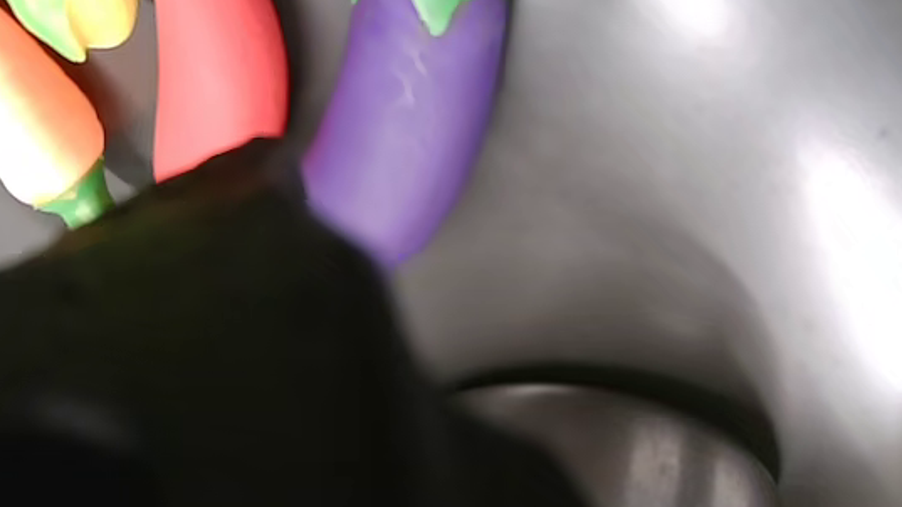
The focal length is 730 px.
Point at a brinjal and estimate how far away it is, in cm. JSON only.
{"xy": [409, 111], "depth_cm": 17.4}
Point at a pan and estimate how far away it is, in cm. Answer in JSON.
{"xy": [674, 506], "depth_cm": 22.0}
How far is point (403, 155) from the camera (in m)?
0.18
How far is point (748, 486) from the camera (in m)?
0.24
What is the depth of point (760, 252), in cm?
20.1
